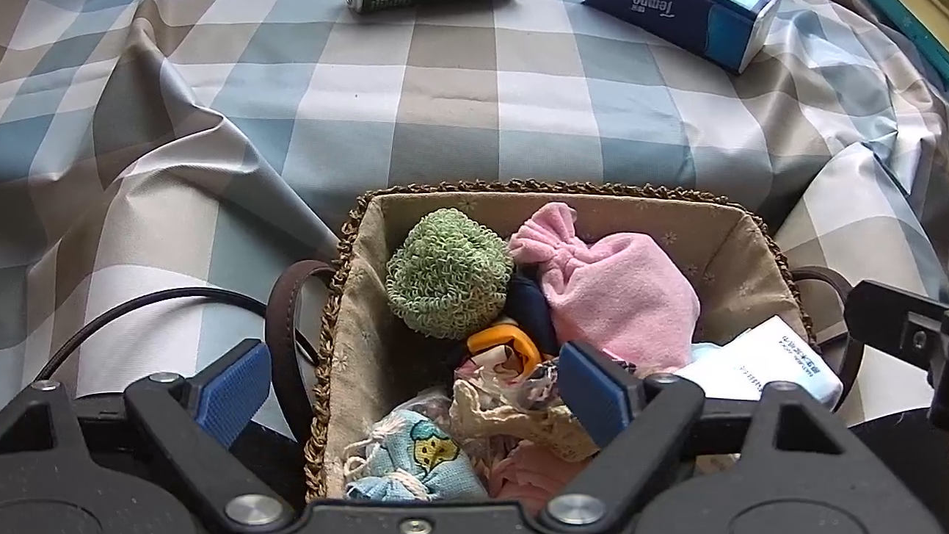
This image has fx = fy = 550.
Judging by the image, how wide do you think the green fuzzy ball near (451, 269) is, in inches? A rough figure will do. 2 in.
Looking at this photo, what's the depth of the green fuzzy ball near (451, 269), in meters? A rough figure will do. 0.24 m.
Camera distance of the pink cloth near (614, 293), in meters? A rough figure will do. 0.23 m.
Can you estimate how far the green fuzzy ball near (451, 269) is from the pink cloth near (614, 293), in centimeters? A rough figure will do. 7 cm.
